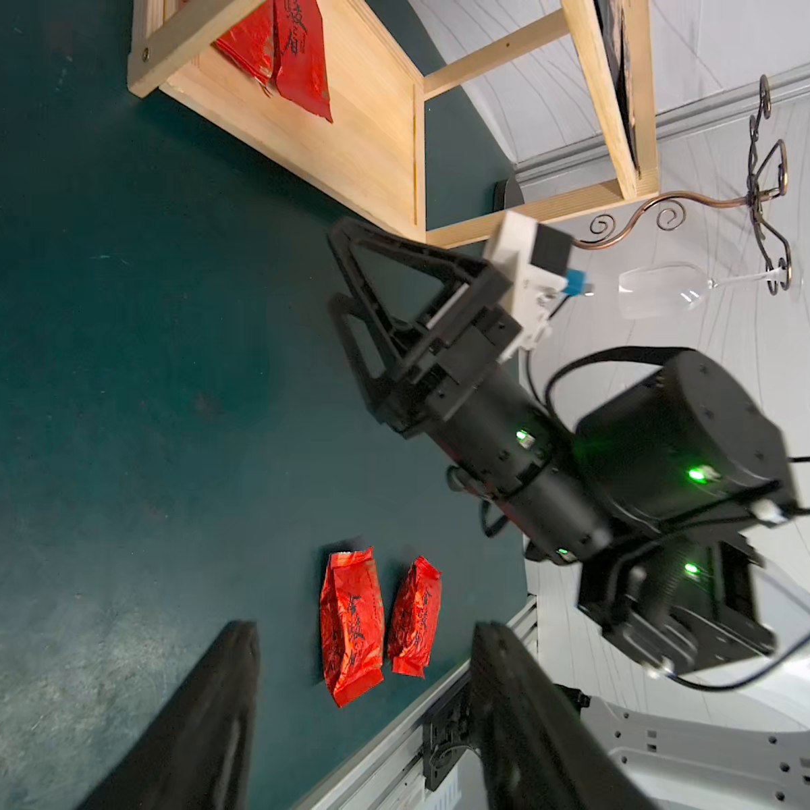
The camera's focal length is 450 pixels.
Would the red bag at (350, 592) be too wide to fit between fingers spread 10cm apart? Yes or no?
No.
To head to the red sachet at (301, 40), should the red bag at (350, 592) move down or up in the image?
up
